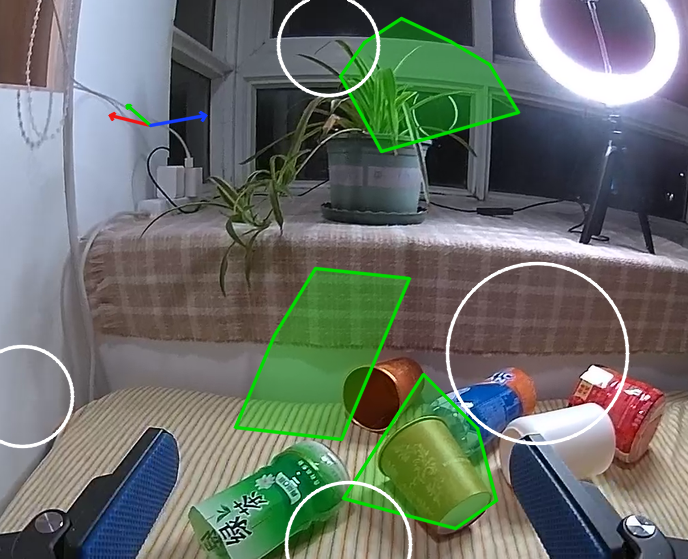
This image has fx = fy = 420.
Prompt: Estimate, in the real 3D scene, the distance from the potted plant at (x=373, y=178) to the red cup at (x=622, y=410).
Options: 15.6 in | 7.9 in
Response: 15.6 in

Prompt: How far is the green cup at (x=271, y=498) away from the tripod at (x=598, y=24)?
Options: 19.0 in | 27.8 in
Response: 27.8 in

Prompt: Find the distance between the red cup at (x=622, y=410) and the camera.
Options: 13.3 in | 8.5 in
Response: 13.3 in

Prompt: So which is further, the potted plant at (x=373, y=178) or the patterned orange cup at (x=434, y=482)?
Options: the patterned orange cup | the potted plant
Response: the potted plant

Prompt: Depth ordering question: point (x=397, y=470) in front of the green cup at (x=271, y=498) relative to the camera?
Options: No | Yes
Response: No

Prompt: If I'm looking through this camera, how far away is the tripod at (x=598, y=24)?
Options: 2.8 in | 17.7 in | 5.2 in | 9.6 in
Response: 17.7 in

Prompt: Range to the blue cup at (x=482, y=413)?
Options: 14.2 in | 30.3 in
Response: 14.2 in

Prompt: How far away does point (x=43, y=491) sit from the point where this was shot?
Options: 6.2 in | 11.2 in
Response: 11.2 in

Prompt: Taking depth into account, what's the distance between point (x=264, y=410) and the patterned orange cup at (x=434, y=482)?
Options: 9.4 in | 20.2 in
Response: 9.4 in

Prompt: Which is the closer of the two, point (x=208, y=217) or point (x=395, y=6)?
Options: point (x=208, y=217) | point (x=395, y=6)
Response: point (x=208, y=217)

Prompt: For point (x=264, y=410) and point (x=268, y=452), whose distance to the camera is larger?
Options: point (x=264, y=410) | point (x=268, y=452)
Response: point (x=264, y=410)

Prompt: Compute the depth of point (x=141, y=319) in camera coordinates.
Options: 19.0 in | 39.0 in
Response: 19.0 in

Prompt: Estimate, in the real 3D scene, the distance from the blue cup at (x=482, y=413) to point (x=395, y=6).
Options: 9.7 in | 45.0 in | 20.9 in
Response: 45.0 in

